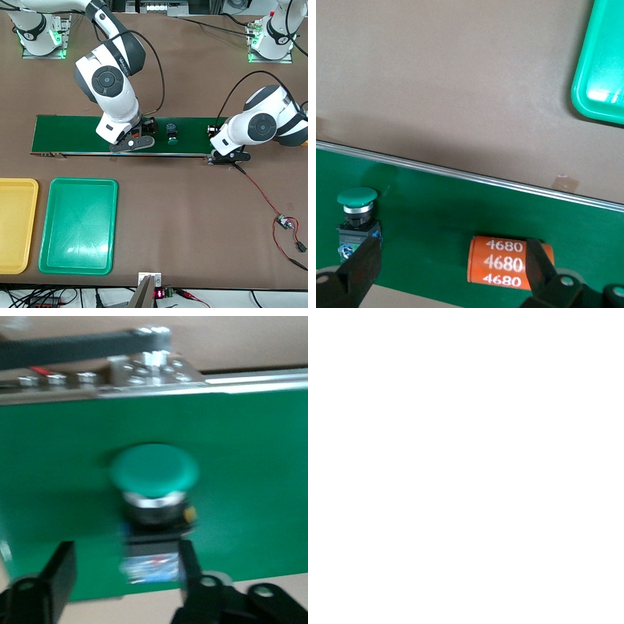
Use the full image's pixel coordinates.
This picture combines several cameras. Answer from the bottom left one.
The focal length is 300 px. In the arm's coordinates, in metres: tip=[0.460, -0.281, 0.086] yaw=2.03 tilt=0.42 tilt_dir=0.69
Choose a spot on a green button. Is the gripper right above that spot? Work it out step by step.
Green button: at (153, 485)
Going straight down, the gripper lands at: (126, 546)
Error right in the image ≈ 0.016 m
Error up in the image ≈ 0.040 m
Image right, in the arm's axes = (cos(yaw), sin(yaw)) = (cos(2.03), sin(2.03)) = (-0.443, 0.896)
Image up, in the arm's axes = (-sin(yaw), cos(yaw)) = (-0.896, -0.443)
Move = error right * image right + error up * image up = 0.016 * (-0.443, 0.896) + 0.040 * (-0.896, -0.443) = (-0.043, -0.003) m
New position = tip + move = (0.460, -0.281) + (-0.043, -0.003) = (0.417, -0.284) m
Distance to move = sqrt((-0.043)^2 + (-0.003)^2) = 0.043 m
Lined up (within 0.02 m)? 0.043 >= 0.02, so no
